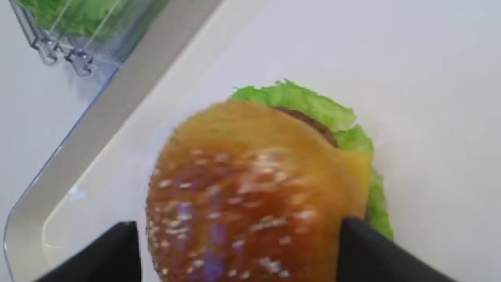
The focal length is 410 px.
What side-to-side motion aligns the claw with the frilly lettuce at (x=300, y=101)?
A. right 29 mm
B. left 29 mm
A.
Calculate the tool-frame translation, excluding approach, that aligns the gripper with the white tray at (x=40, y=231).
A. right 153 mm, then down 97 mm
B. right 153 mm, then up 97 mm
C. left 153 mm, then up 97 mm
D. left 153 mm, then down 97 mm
D.
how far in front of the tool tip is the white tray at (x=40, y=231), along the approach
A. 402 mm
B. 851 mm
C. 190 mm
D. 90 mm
C.
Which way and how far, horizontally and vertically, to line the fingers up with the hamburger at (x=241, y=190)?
right 2 mm, then up 17 mm
